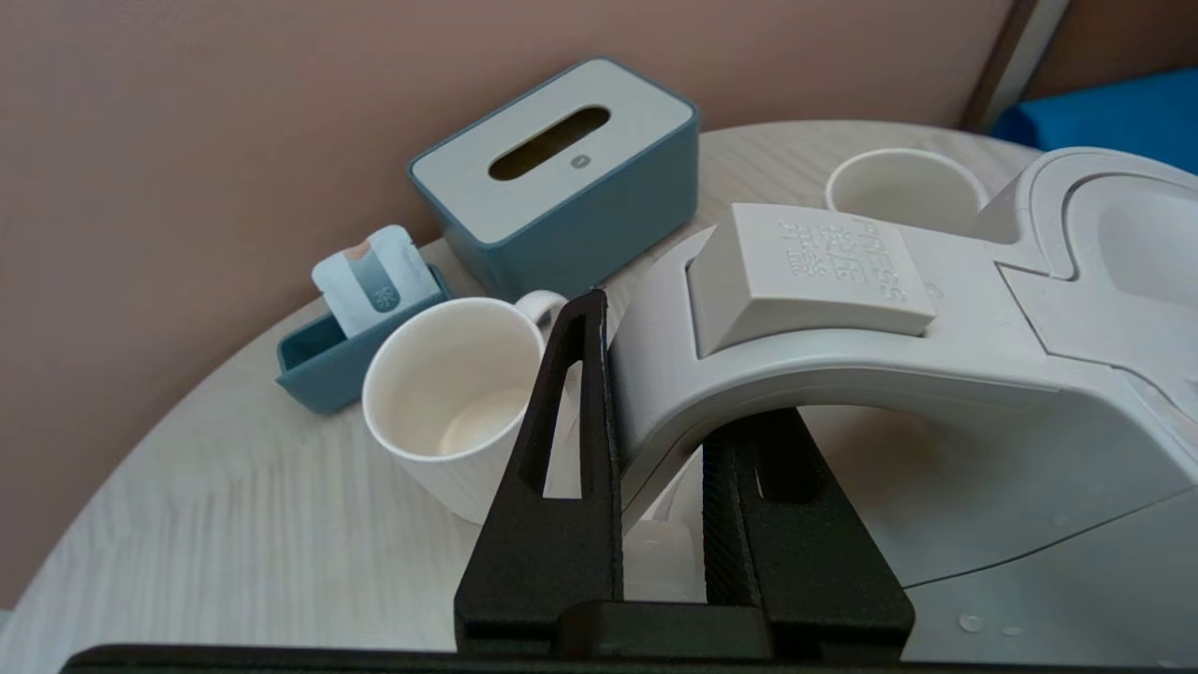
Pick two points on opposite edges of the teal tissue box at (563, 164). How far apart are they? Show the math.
True span ≈ 14.0 cm
Opposite edges: (524, 96), (623, 266)
Span in the image = √((623 − 524)² + (266 − 96)²) = 197 px
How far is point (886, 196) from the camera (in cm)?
34.9
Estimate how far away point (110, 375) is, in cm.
45.6
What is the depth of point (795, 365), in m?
0.081
